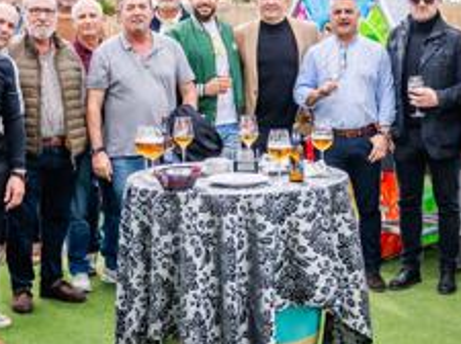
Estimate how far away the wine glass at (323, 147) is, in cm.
405.9
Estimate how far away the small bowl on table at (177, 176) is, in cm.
339.5
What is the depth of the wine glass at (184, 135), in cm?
415.6
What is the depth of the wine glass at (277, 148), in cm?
372.1
